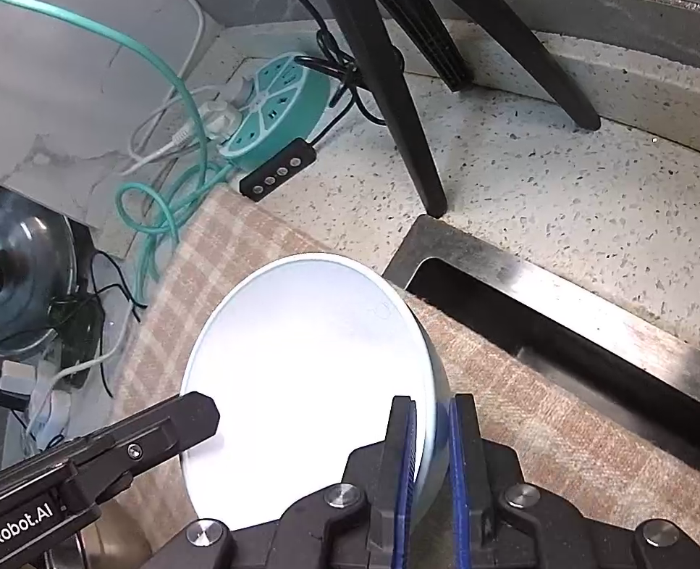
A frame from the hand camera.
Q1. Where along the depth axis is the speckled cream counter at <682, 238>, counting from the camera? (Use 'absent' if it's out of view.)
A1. Close to 16.5 cm.

